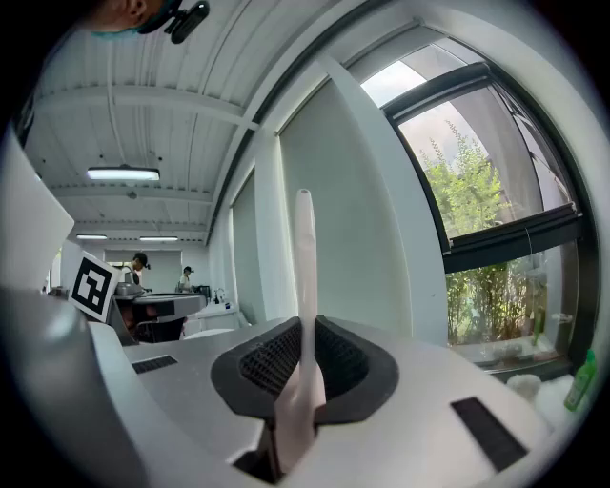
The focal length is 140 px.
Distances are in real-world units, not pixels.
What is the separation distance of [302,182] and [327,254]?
2.021 feet

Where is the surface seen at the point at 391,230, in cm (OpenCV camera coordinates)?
(39.3, -6.5, 61.9)

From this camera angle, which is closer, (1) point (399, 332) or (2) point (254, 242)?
(1) point (399, 332)

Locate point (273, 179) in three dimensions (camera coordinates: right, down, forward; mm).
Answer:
(-324, -613, 1286)

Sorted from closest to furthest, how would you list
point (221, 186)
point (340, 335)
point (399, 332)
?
1. point (340, 335)
2. point (399, 332)
3. point (221, 186)

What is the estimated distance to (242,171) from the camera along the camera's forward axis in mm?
2035

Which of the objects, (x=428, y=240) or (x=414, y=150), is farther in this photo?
(x=414, y=150)

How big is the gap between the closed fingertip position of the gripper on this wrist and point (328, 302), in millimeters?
855

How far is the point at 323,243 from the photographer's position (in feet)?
3.064

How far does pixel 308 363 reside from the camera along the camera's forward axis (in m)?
0.096

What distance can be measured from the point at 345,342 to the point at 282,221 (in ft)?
4.042

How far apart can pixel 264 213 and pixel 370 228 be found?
3.098ft

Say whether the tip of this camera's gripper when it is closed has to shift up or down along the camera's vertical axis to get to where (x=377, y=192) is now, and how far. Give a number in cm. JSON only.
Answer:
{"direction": "up", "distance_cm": 31.6}

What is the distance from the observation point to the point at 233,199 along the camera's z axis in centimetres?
261.5

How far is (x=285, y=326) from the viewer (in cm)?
8.9

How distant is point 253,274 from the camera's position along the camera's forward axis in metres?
1.887

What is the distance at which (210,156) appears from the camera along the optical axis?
2.038 m

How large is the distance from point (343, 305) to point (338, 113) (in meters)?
1.312

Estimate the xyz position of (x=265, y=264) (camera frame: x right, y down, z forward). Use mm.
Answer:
(-362, 178, 1219)

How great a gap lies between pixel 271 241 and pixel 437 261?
1.087 meters

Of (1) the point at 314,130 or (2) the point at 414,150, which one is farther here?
(1) the point at 314,130

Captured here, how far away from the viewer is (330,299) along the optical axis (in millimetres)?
875

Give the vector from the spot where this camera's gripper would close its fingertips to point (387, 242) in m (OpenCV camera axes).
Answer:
(0.386, -0.060, 0.525)

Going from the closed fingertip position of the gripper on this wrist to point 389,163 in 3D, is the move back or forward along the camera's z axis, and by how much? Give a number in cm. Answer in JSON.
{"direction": "forward", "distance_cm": 38.6}

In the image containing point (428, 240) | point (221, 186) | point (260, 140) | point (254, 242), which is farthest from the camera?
point (221, 186)

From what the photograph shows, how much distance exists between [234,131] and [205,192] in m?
1.912

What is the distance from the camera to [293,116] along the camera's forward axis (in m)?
1.244
